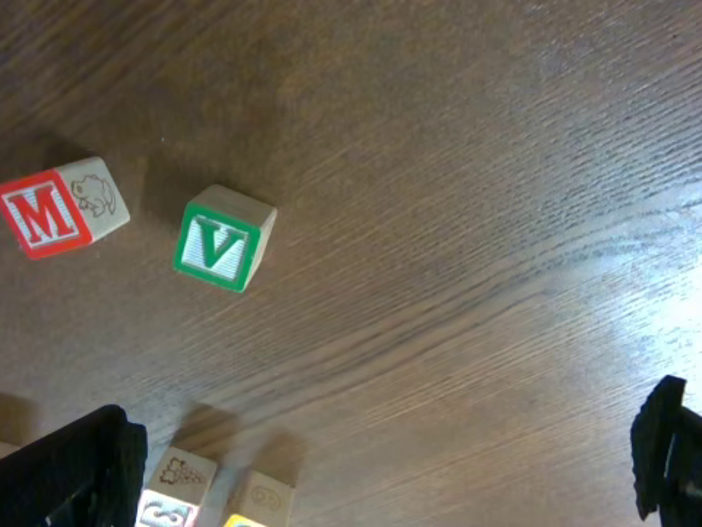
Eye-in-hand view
Given that the cube at pixel <259, 504> won't move, must the block at pixel <62, 205> go left or right to reach it?
=> right
Please state whether the cube at pixel <259, 504> is down or up from the block at pixel <62, 205> in the image frame.
=> down
Does moving the gripper forward 0.2 metres result in the fingertips stopping short of the cube at pixel <259, 504>?
=> Nope.
